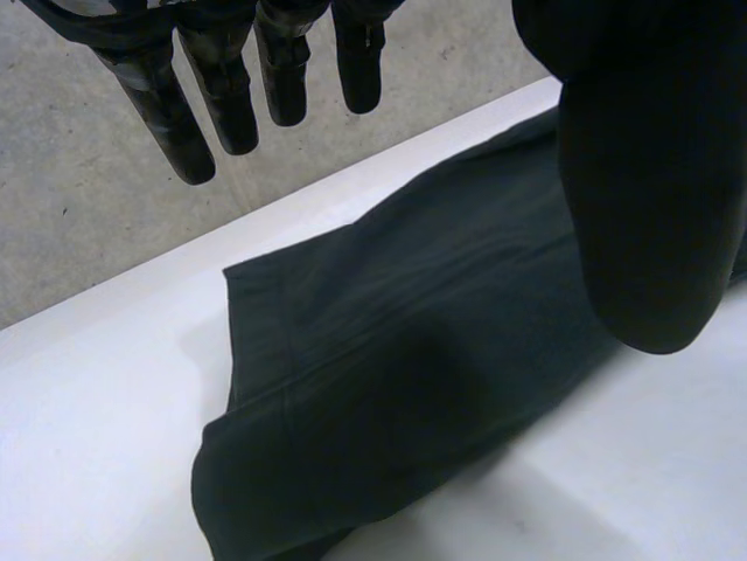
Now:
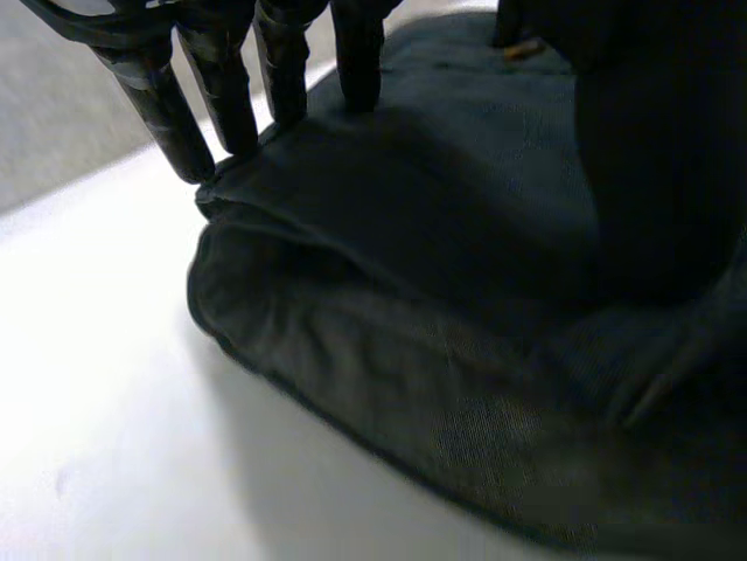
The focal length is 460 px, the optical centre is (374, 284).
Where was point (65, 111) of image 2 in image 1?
[177, 189]
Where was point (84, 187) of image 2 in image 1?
[187, 253]
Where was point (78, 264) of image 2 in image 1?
[188, 323]
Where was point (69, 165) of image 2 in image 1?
[174, 233]
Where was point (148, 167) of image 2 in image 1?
[241, 238]
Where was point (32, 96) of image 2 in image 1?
[153, 178]
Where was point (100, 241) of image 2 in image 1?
[205, 303]
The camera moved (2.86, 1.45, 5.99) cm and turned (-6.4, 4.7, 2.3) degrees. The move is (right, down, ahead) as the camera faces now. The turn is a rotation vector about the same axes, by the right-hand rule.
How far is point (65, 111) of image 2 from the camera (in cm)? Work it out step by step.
Match in image 1: (177, 189)
Lens distortion: small
Corrected for the turn = (177, 189) rotated by (6.4, -4.7, -2.3) degrees = (119, 138)
Disparity in x = 119 - 65 = 54 px
Pixels from centre = 119 - 374 = -255 px
Depth = (focal length * move right - pixels from centre * move ahead) / disparity = (460 * 2.86 - (-255) * 5.99) / 54 = (1315.6 - (-1527.45)) / 54 = 2843.05 / 54 = 52.6 cm
